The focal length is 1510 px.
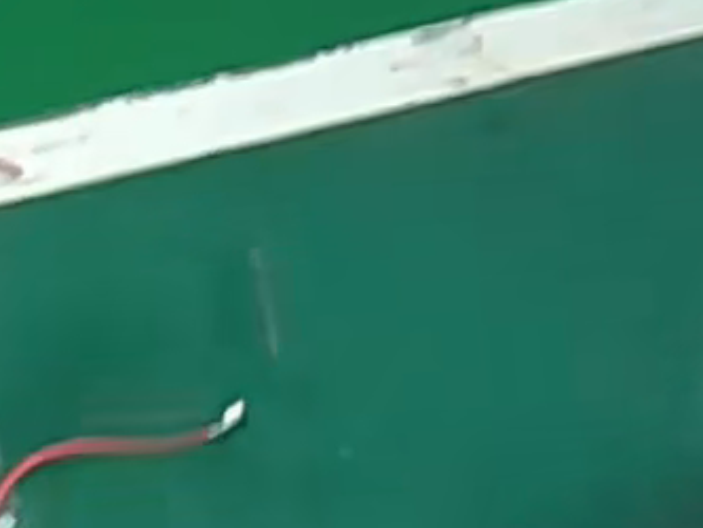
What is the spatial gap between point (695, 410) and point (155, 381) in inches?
7.38

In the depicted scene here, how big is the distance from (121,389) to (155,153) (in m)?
0.10

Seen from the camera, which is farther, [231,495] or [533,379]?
[533,379]

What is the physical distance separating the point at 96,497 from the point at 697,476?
20.2cm

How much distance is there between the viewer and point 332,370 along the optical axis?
20.77 inches

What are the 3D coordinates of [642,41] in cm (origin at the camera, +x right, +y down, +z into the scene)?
(11.9, -9.3, 64.2)

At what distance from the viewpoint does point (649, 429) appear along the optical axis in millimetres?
545

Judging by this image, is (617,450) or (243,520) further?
(617,450)

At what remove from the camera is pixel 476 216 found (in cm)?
57.4

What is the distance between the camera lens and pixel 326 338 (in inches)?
20.94

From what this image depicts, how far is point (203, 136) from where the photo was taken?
1.908 feet

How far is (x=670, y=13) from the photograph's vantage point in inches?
25.73

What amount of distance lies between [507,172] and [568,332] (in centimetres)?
6.6

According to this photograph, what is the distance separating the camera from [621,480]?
52.9cm

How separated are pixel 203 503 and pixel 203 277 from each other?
0.284 ft

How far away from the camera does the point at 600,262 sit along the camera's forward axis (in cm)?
58.0

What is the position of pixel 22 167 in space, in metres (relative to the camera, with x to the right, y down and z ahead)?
(-0.121, -0.035, 0.544)

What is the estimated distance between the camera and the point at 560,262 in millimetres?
577

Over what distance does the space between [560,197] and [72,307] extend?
191 millimetres

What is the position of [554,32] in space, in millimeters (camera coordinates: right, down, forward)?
(84, -97, 646)
